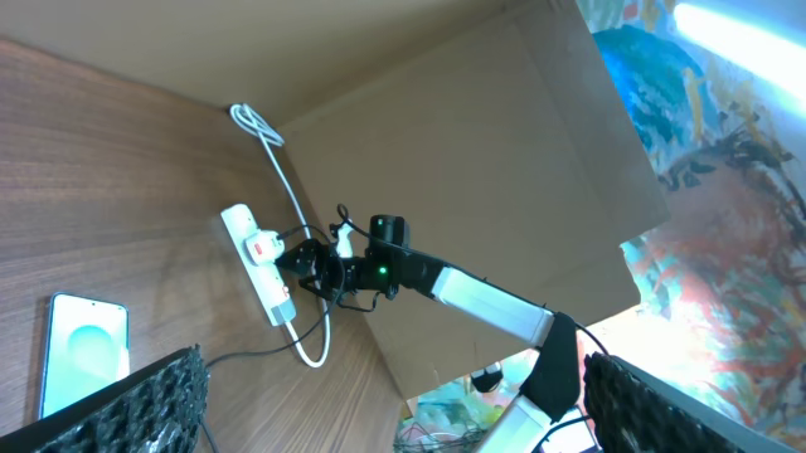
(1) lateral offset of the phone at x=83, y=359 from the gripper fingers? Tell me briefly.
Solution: My estimate is 26.9 cm left.
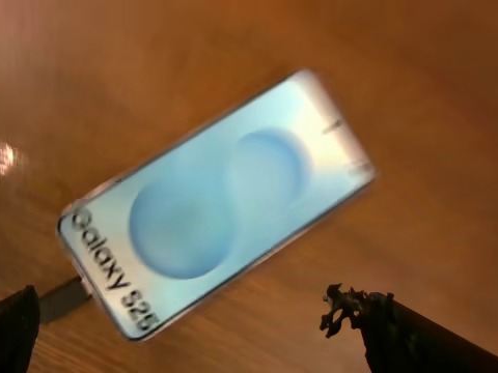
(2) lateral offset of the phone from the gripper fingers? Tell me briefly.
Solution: My estimate is 0.6 cm right.
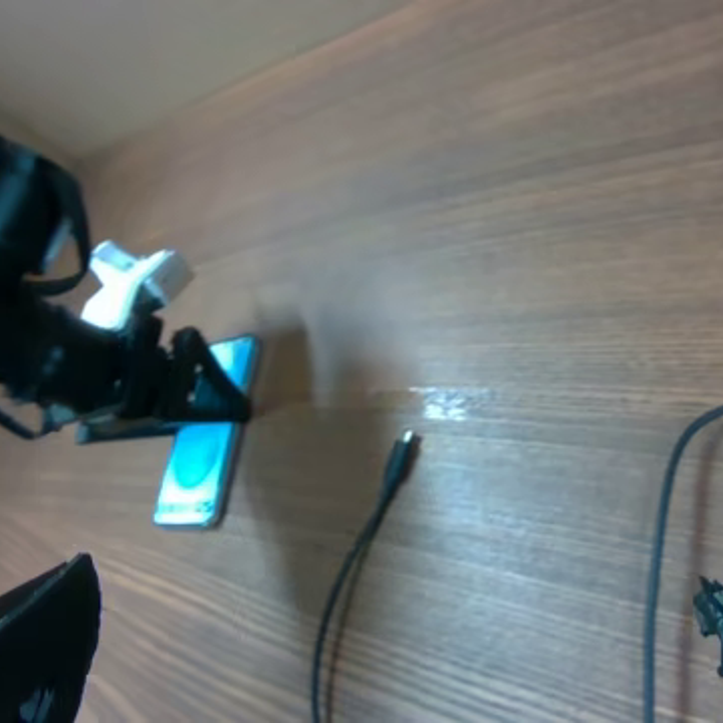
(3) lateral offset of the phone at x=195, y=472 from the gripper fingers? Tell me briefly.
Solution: My estimate is 15.8 cm left.
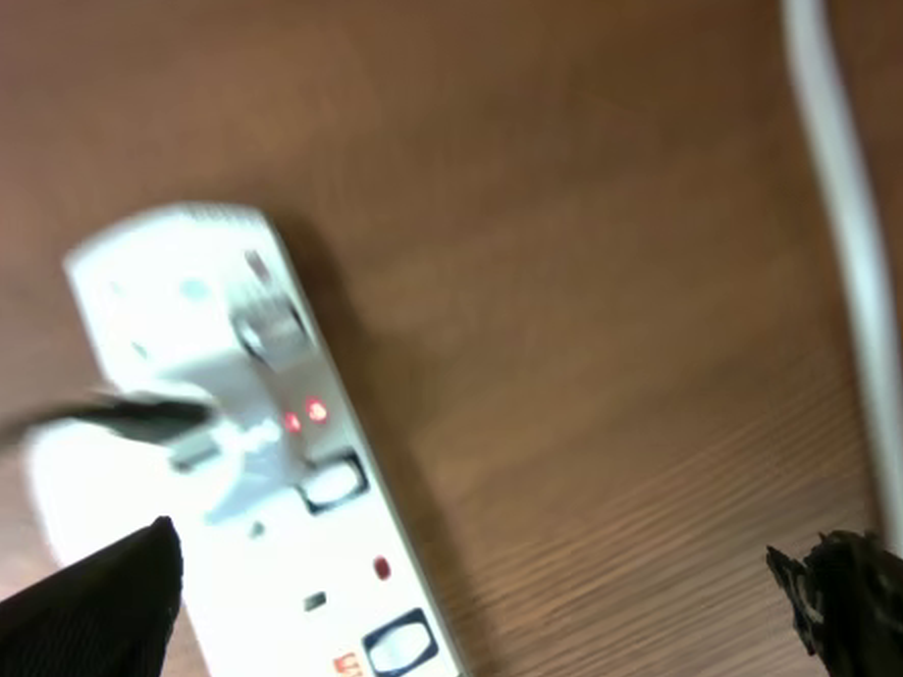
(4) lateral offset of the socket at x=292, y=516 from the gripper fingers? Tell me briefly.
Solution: My estimate is 6.5 cm left.
